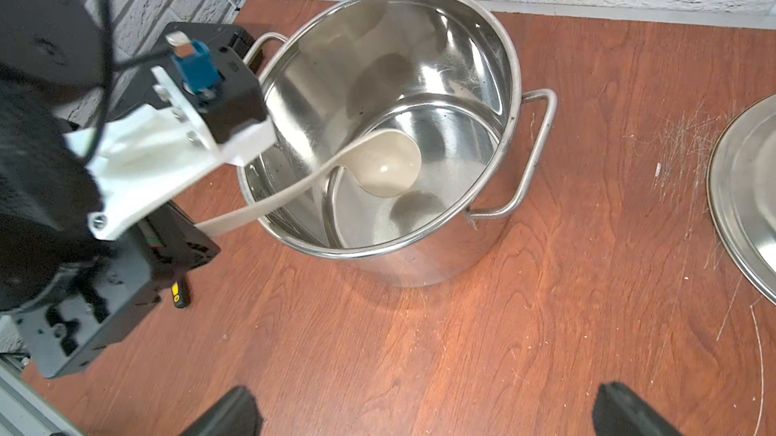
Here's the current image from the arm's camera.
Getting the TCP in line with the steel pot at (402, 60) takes 1.5 inches left and 1.7 inches up.
